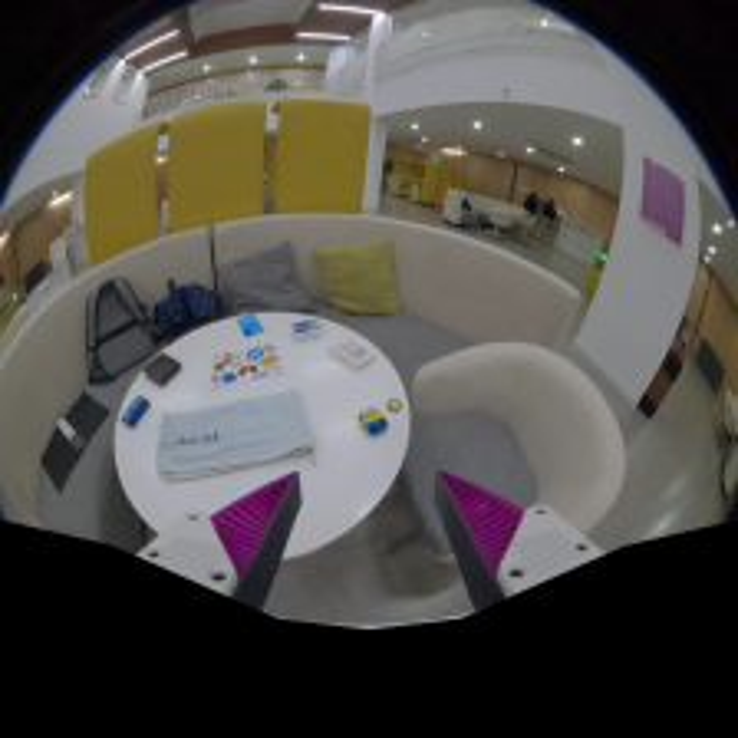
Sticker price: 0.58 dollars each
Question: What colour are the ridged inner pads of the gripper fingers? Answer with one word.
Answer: Purple

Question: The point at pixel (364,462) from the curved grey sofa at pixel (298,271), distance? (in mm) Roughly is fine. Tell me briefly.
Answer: It's about 1247 mm.

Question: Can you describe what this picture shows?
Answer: A gripper reaches toward a round white table holding a folded cloth and small items, with a curved sofa around it in a bright indoor lounge.

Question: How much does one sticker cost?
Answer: 0.58 dollars

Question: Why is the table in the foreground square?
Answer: It isn't square; it's round.

